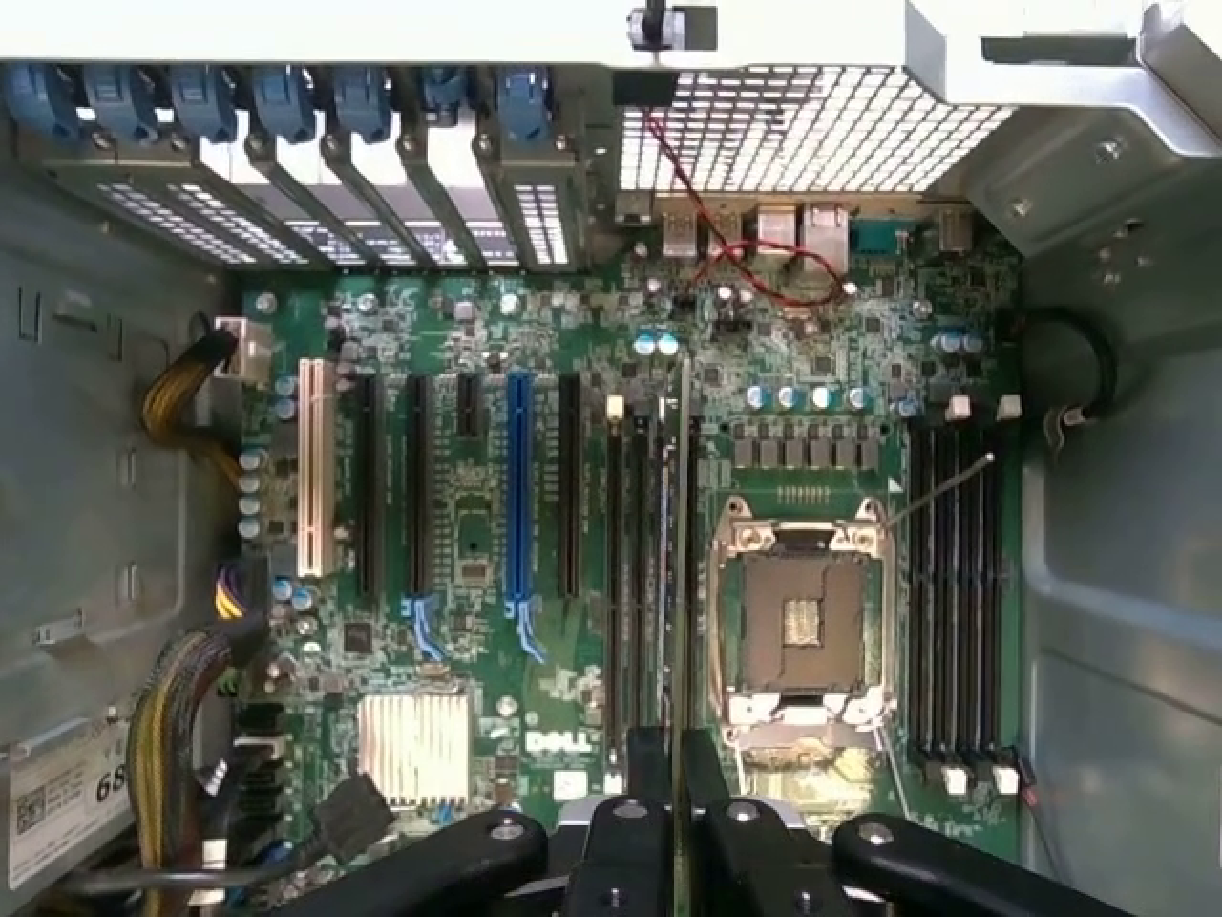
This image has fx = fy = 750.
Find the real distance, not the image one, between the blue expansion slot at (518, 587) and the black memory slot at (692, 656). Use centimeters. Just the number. 8
